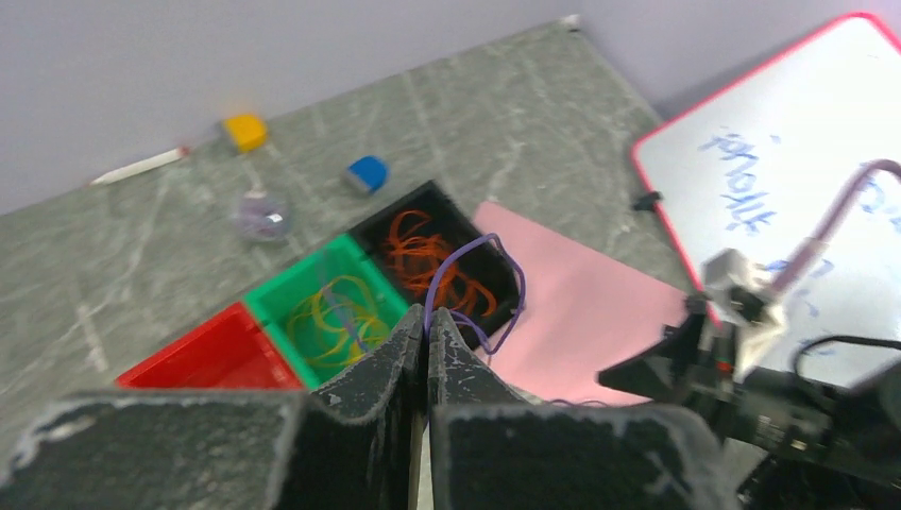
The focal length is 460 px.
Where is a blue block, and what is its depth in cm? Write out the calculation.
Pixel: (367, 172)
Opposite edges: (355, 186), (381, 160)
Apparent span = sqrt((381 - 355)^2 + (186 - 160)^2) = 37 px
True span ≈ 5.0 cm
Distance = focal length * true span / apparent span = 460 * 5.0 / 37 = 62.2 cm
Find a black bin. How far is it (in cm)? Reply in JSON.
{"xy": [429, 213], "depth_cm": 54.9}
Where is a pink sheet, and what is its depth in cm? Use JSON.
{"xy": [598, 312], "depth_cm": 58.4}
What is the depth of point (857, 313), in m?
0.485
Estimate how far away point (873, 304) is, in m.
0.478
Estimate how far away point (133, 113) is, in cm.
50.5
